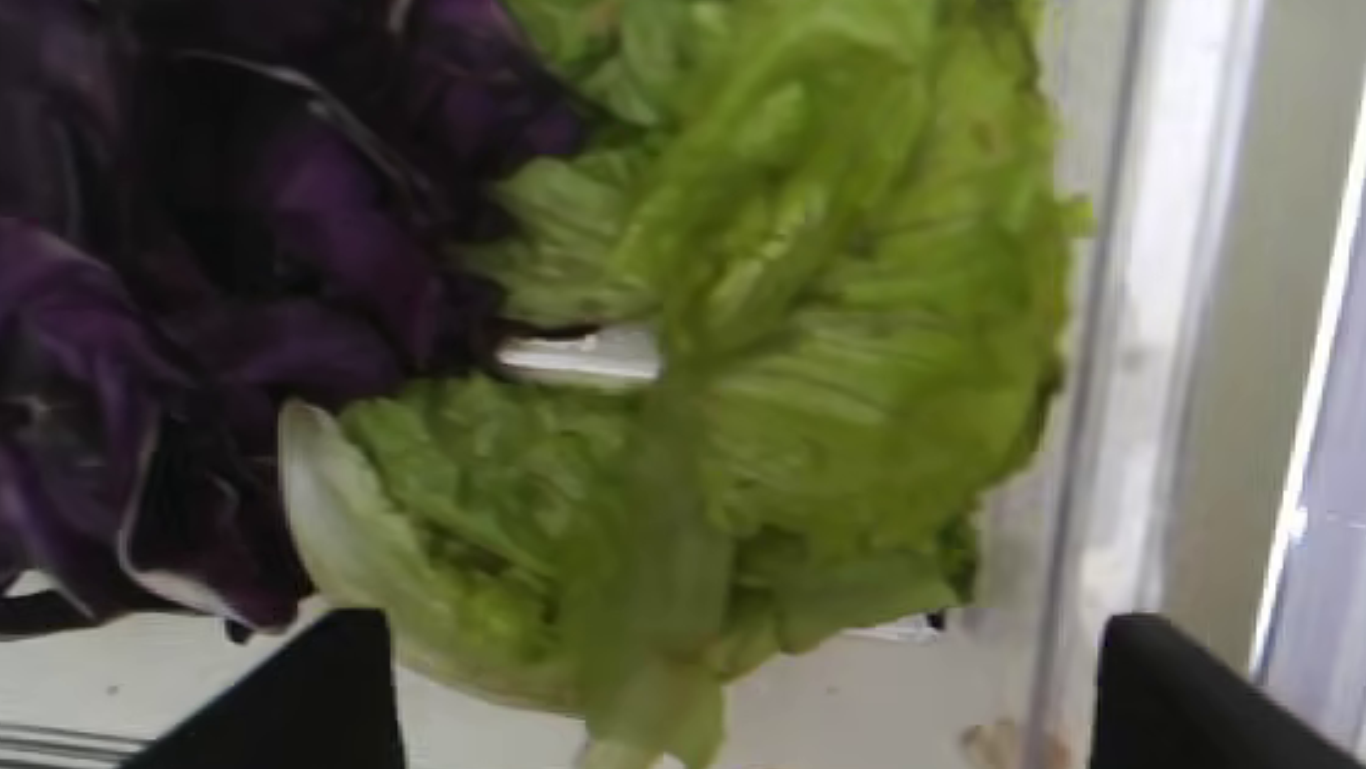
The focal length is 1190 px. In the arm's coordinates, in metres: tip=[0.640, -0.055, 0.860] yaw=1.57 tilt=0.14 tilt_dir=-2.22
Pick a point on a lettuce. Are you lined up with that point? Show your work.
Lettuce: pixel (767, 294)
Spot straight below the gripper: (784, 511)
Error right in the image ≈ -0.003 m
Error up in the image ≈ 0.029 m
Image right, in the arm's axes = (cos(yaw), sin(yaw)) = (cos(1.57), sin(1.57)) = (0.001, 1.000)
Image up, in the arm's axes = (-sin(yaw), cos(yaw)) = (-1.000, 0.001)
Move = error right × image right + error up × image up = -0.003 × (0.001, 1.000) + 0.029 × (-1.000, 0.001) = (-0.029, -0.003) m
Target = tip + move = (0.640, -0.055) + (-0.029, -0.003) = (0.611, -0.058) m
Length of the move = √((-0.029)² + (-0.003)²) = 0.029 m
Lined up (within 0.02 m)? 0.029 ≥ 0.02, so no
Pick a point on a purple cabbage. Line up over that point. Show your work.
Purple cabbage: pixel (184, 194)
Spot straight below the gripper: (784, 511)
Error right in the image ≈ -0.083 m
Error up in the image ≈ 0.042 m
Image right, in the arm's axes = (cos(yaw), sin(yaw)) = (cos(1.57), sin(1.57)) = (0.001, 1.000)
Image up, in the arm's axes = (-sin(yaw), cos(yaw)) = (-1.000, 0.001)
Move = error right × image right + error up × image up = -0.083 × (0.001, 1.000) + 0.042 × (-1.000, 0.001) = (-0.042, -0.083) m
Target = tip + move = (0.640, -0.055) + (-0.042, -0.083) = (0.598, -0.138) m
Length of the move = √((-0.042)² + (-0.083)²) = 0.093 m
Lined up to begin with (within 0.02 m)? 0.093 ≥ 0.02, so no
